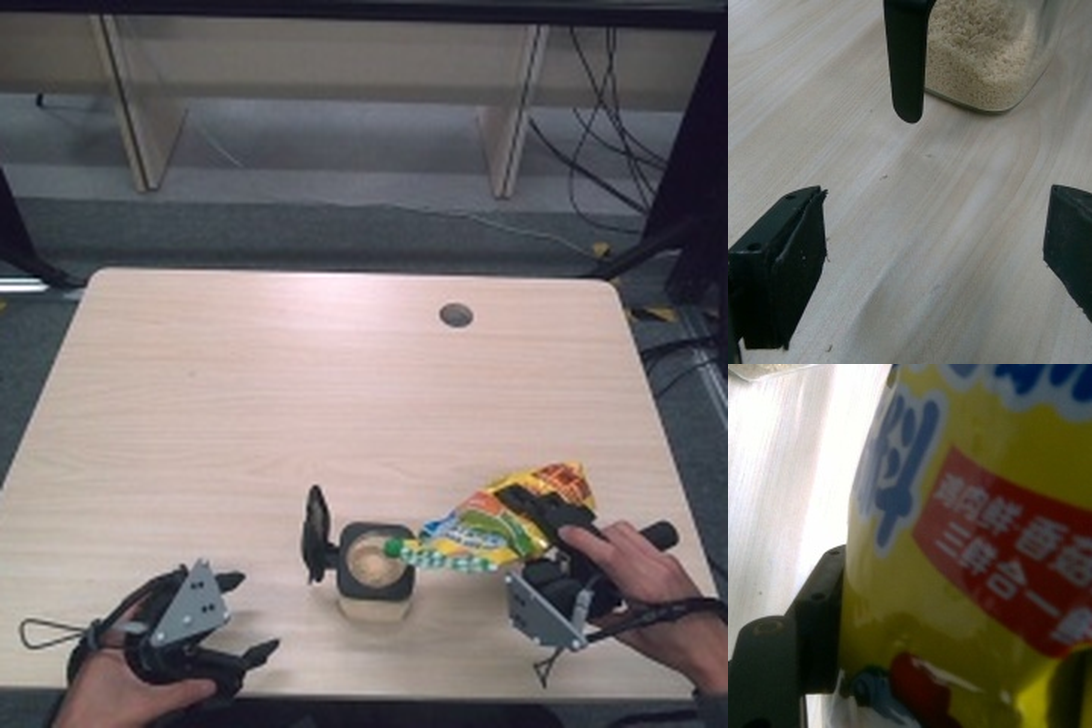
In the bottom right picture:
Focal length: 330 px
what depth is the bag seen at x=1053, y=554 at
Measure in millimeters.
49 millimeters.
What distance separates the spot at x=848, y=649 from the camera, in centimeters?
8 centimeters.
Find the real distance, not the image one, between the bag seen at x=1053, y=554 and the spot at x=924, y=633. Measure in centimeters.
3 centimeters.
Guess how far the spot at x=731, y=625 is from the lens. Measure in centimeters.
17 centimeters.
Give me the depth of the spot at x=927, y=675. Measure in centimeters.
6 centimeters.
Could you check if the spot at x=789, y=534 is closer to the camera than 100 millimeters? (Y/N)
N.
